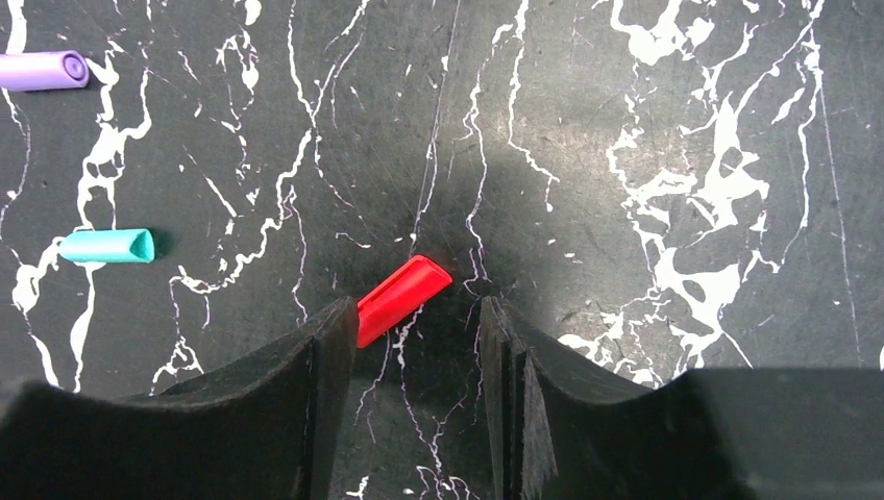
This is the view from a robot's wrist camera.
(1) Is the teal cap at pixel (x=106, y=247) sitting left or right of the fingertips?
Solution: left
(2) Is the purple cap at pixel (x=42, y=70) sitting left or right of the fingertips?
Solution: left
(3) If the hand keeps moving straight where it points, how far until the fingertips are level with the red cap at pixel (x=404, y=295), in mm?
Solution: 7 mm
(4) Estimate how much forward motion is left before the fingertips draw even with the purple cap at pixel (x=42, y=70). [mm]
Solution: 71 mm
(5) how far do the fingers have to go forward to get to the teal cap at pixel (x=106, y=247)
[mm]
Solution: 27 mm
